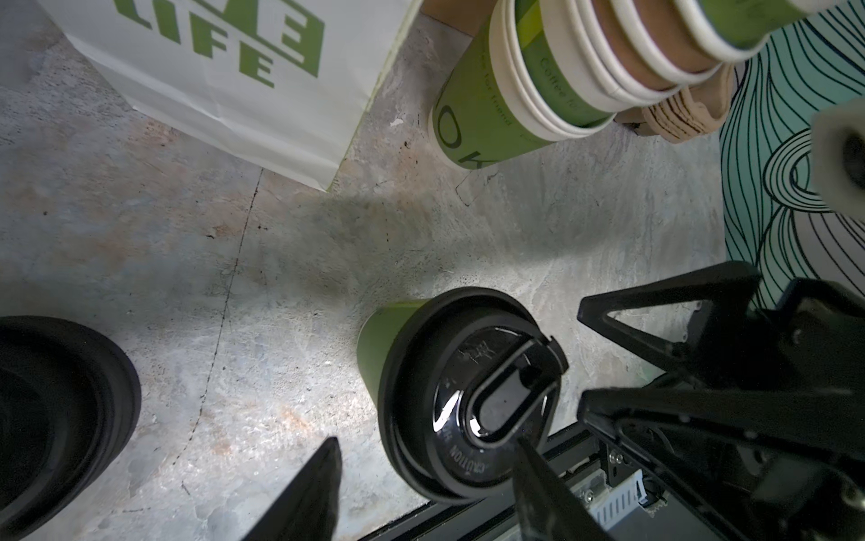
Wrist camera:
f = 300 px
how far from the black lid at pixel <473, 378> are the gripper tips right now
About 3.2 cm from the black lid at pixel <473, 378>.
